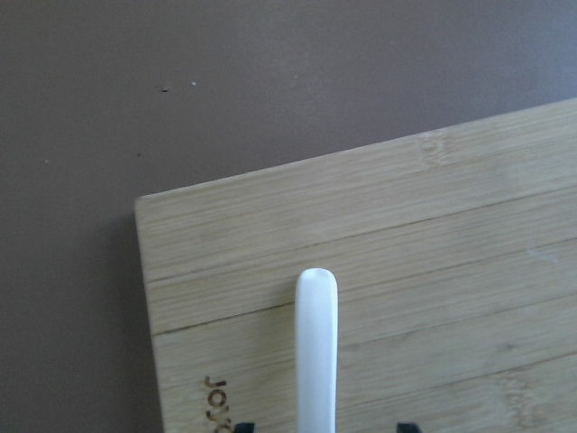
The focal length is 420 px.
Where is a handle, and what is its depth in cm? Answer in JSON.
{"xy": [315, 352], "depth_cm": 15.9}
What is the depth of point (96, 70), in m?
0.233
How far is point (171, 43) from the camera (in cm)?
23.5
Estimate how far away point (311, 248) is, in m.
0.186
